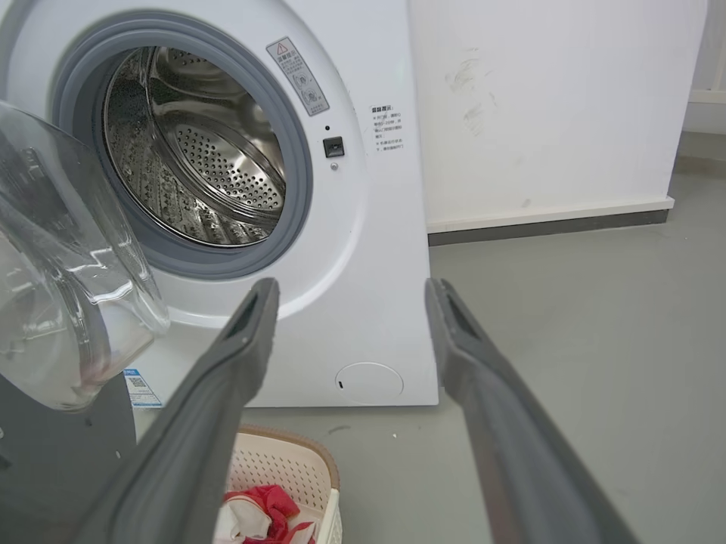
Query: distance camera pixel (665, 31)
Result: Pixel (665, 31) has a depth from the camera of 0.816 m.
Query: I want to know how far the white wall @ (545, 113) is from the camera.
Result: The photo places the white wall @ (545, 113) at a depth of 0.919 m.
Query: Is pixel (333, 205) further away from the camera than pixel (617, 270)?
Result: No
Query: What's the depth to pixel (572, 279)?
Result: Pixel (572, 279) lies at roughly 0.919 m from the camera.
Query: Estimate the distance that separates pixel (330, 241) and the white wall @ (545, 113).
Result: A string stretched from pixel (330, 241) to the white wall @ (545, 113) would measure 0.731 m.
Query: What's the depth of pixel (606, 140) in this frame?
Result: In camera coordinates, pixel (606, 140) has a depth of 0.946 m.
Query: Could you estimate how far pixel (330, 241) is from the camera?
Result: Pixel (330, 241) is at a depth of 0.498 m.
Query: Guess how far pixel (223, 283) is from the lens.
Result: As far as I can tell, pixel (223, 283) is 0.553 m from the camera.
